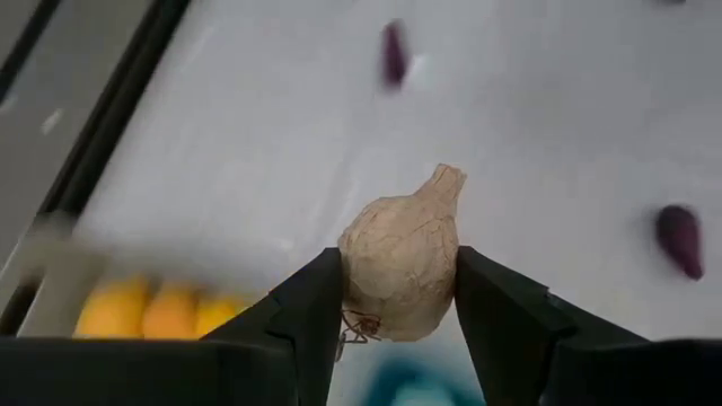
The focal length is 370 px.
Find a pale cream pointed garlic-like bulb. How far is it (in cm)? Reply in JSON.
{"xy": [399, 240], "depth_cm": 9.9}
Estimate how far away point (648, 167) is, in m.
0.321
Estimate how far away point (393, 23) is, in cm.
34.8
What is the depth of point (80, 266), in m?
0.282
